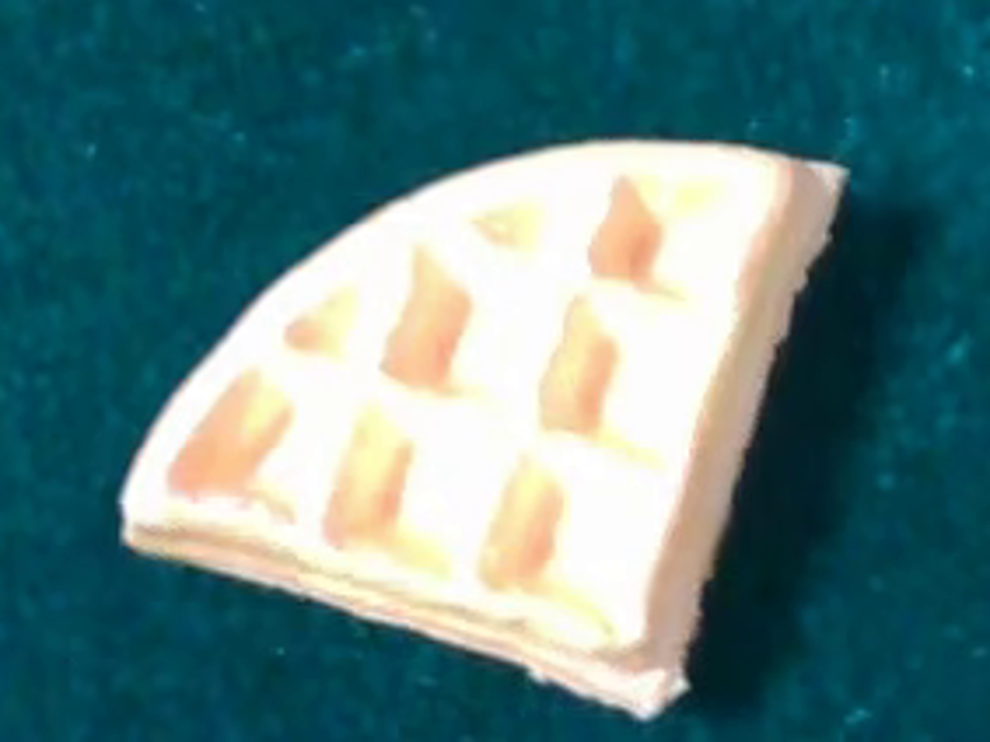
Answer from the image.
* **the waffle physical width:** 2.8 inches
